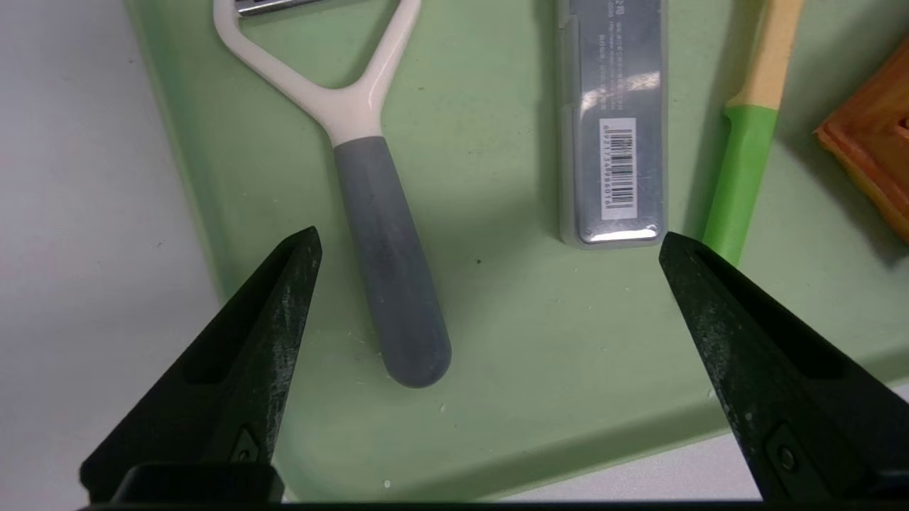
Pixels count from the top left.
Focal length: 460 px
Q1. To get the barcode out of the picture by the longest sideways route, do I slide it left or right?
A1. left

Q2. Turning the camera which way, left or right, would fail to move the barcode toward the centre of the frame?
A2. left

